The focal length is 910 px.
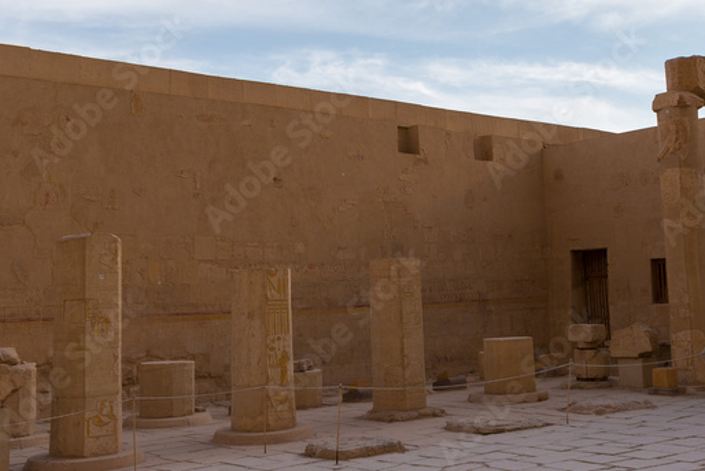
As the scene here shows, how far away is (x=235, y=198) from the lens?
1379 centimetres

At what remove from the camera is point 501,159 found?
17.5m

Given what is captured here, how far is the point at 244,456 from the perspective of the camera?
868cm

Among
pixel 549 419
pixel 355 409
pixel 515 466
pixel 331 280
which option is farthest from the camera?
pixel 331 280

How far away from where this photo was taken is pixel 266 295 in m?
9.67

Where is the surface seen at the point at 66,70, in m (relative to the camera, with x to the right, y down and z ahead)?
(-3.86, -2.24, 12.36)

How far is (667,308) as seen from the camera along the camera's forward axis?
15.8 meters

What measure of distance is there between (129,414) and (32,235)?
2.59 meters

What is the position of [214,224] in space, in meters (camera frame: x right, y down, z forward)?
(-2.02, -0.18, 13.53)

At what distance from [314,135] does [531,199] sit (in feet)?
17.5

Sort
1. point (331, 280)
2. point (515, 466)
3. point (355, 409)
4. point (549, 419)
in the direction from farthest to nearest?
point (331, 280) → point (355, 409) → point (549, 419) → point (515, 466)

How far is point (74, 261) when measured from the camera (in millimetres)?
8485

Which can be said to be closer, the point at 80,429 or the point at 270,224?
the point at 80,429

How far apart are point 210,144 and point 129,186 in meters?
1.42

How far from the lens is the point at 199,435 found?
33.9 feet

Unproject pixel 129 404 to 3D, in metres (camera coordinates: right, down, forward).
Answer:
(-2.92, 2.20, 12.44)

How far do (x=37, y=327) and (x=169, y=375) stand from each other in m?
1.95

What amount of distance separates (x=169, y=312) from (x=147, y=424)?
2.16 m

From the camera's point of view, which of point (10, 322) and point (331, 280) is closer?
point (10, 322)

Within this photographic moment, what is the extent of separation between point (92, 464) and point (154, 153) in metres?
5.79

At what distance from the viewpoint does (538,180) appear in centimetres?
1813

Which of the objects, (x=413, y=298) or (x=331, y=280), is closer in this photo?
(x=413, y=298)

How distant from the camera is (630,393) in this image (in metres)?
12.2
